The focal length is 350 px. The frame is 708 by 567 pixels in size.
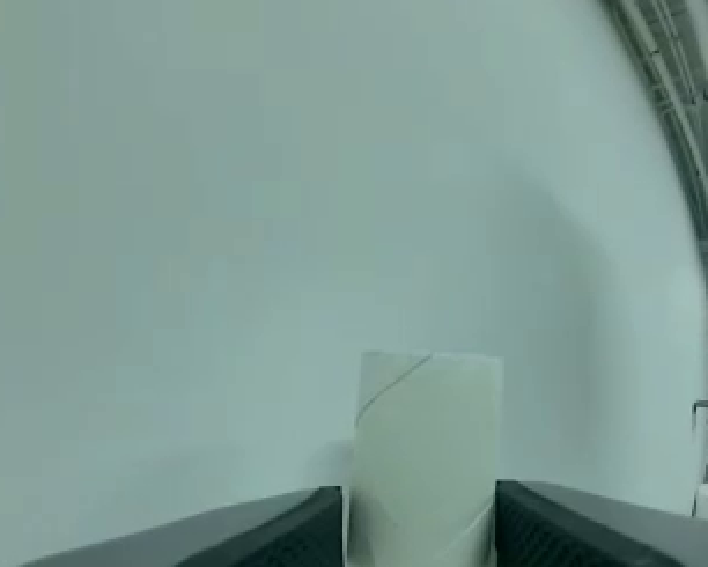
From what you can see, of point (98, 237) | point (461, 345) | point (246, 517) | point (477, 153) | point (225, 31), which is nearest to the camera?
point (246, 517)

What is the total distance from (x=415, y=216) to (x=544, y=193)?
0.176 meters

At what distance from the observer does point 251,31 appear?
0.142m

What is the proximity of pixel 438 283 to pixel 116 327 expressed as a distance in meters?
0.148

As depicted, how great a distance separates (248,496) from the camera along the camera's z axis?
0.115m

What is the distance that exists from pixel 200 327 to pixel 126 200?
4.9cm

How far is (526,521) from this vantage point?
0.208 feet

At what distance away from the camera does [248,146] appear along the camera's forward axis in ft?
0.448

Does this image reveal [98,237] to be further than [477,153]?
No

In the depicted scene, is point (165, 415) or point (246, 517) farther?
point (165, 415)

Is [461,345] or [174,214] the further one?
[461,345]

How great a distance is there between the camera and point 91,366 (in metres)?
0.097

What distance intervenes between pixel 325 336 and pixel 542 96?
35.2 cm

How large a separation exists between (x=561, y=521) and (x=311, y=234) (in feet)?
0.428

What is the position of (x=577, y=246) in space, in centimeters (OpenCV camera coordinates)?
(22.7, -4.3, 31.4)

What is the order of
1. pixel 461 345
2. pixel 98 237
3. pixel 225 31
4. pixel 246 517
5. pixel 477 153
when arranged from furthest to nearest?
pixel 477 153
pixel 461 345
pixel 225 31
pixel 98 237
pixel 246 517

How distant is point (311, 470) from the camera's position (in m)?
0.130

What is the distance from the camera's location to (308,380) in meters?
0.137

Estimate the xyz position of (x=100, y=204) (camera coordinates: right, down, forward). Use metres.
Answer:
(-0.083, -0.027, 0.105)

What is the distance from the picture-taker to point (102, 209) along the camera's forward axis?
0.344ft

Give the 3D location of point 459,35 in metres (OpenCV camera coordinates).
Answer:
(0.075, -0.197, 0.240)

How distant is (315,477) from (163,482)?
0.058m

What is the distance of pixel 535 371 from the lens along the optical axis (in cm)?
23.7
